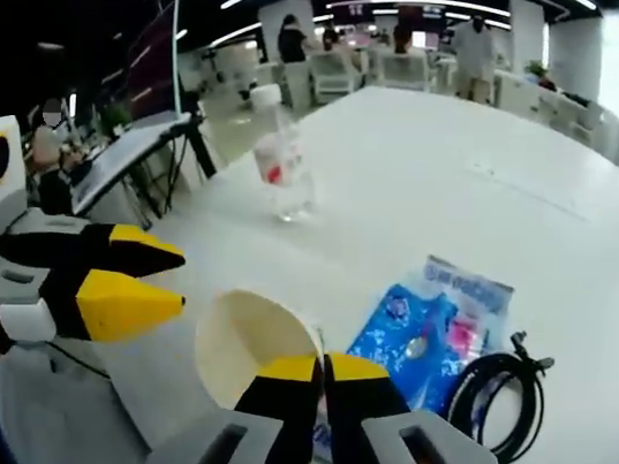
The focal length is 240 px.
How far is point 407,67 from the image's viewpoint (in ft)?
5.501

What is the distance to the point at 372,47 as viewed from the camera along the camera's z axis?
245.6 centimetres

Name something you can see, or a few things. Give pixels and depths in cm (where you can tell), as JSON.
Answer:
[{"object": "cream paper cup", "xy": [246, 348], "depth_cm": 11.7}, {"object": "dark screen", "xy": [156, 65], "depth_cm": 31.2}, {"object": "white table", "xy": [433, 158], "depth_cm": 40.1}, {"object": "coiled black cable", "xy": [502, 392]}, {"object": "blue packet", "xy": [433, 329], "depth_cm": 15.7}]

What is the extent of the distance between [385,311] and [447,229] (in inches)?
6.01

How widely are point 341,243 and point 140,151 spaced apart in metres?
0.351

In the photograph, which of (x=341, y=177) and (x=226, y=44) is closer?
(x=341, y=177)

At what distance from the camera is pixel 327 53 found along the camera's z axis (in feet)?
6.688

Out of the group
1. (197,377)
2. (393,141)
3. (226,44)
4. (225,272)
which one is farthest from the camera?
(226,44)

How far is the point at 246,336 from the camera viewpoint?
0.383ft

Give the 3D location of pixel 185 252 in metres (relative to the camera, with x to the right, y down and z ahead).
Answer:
(-0.185, 0.030, 0.329)

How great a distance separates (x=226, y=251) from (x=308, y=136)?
36.2 cm

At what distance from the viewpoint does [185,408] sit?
0.556ft

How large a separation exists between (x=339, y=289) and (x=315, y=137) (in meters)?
0.402

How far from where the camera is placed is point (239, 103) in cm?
382.0

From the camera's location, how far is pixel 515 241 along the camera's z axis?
0.236 metres

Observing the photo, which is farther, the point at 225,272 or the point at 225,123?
the point at 225,123

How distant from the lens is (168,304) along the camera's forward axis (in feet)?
0.285

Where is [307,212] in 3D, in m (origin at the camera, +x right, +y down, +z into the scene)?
(-0.003, -0.027, 0.335)
